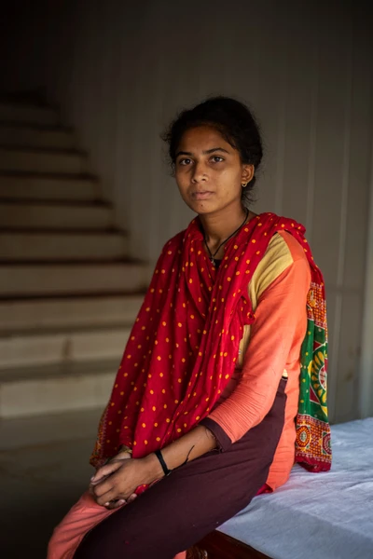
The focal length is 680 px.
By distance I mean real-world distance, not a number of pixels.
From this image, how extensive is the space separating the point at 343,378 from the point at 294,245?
8.34ft

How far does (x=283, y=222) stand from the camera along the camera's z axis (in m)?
1.64

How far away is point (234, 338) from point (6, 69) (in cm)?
697

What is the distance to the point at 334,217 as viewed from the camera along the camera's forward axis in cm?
389

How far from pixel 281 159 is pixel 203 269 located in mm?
2397

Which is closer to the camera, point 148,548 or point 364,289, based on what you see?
point 148,548

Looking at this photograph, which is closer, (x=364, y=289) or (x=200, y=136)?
(x=200, y=136)

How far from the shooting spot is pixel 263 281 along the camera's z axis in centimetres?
159

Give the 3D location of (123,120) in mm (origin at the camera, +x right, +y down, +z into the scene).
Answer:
(-483, -1219, 5227)

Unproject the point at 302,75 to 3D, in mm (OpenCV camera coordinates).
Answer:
(667, -1170, 3914)

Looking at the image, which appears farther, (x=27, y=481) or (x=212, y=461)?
(x=27, y=481)

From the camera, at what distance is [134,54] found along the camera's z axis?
16.8 feet

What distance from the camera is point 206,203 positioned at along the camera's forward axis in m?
1.69

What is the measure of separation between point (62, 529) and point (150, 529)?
0.25m

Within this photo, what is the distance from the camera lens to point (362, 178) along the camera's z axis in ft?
12.6

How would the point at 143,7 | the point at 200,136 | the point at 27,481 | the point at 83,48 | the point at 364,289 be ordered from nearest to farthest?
the point at 200,136 → the point at 27,481 → the point at 364,289 → the point at 143,7 → the point at 83,48

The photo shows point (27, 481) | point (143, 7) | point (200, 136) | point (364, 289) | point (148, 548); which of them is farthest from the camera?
point (143, 7)

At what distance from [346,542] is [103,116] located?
462 cm

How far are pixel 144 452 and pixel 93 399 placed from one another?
2.54 metres

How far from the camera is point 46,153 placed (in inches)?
226

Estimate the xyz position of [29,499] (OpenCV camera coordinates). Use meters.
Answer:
(-0.63, 0.89, 2.75)

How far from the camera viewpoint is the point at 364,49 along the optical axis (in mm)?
3838

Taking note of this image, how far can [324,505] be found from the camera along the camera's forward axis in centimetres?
159
